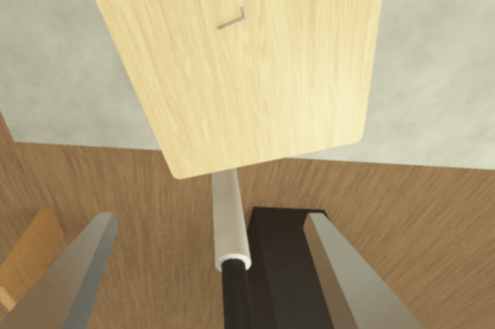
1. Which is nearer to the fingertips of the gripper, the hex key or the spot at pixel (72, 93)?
hex key
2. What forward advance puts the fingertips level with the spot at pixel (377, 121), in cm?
30.5
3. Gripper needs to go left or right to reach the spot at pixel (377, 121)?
right
